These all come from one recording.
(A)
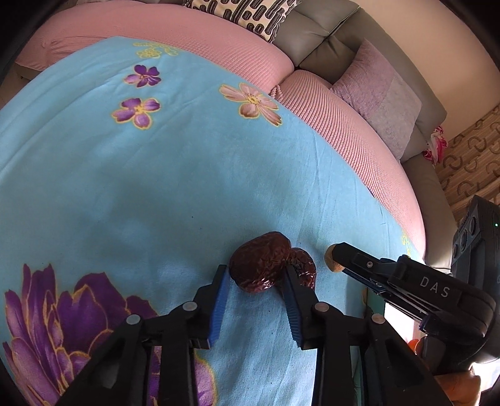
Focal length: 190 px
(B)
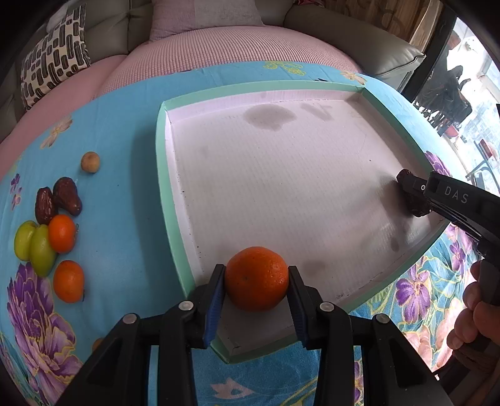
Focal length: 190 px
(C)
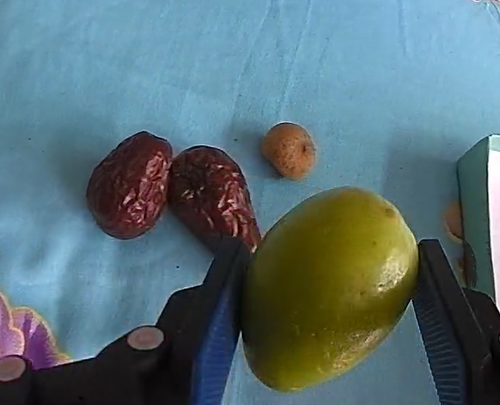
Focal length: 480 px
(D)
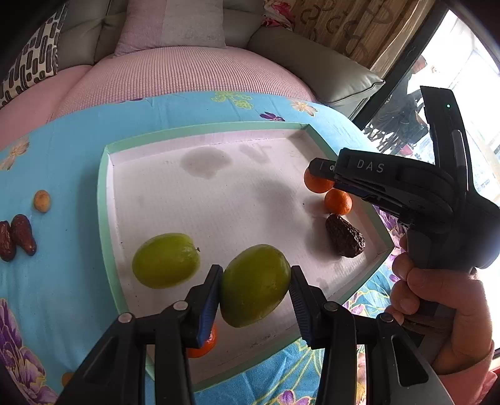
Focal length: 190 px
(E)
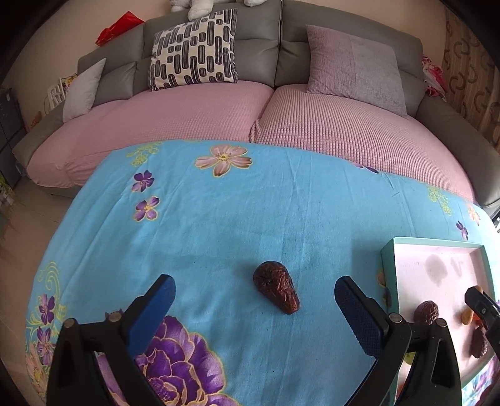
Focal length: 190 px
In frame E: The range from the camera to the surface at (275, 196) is 24.6 cm.
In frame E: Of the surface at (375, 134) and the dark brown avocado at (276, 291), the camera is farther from the surface at (375, 134).
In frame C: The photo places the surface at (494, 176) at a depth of 24.6 cm.
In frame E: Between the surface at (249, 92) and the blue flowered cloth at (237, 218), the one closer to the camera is the blue flowered cloth at (237, 218).
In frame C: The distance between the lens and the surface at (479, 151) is 22.2 cm.
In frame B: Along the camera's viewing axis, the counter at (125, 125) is 17.8 cm out.
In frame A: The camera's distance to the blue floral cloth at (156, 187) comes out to 11.6 cm.
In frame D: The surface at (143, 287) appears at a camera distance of 12.8 cm.
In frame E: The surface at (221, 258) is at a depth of 19.9 cm.
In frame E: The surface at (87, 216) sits 22.0 cm from the camera.
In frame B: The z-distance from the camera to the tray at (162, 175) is 12.2 cm.
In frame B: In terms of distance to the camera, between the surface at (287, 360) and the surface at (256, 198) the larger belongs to the surface at (256, 198).
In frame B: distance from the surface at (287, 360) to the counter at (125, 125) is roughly 29.3 cm
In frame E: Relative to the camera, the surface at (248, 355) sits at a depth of 14.2 cm.
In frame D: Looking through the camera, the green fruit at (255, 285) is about 9.4 cm away.
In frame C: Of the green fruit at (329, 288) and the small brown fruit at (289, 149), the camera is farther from the small brown fruit.
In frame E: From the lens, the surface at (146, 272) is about 18.4 cm away.
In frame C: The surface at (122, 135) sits 21.0 cm from the camera.
